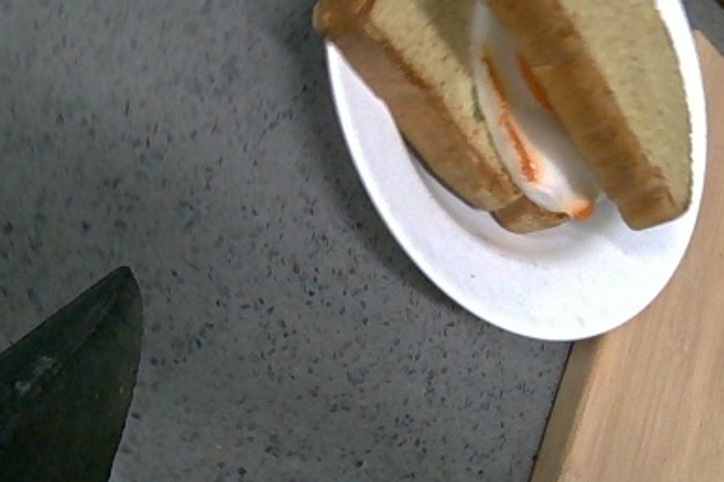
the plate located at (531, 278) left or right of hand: right
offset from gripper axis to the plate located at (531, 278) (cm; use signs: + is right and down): [4.5, 10.5]
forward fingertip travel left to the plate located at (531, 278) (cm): 13.7
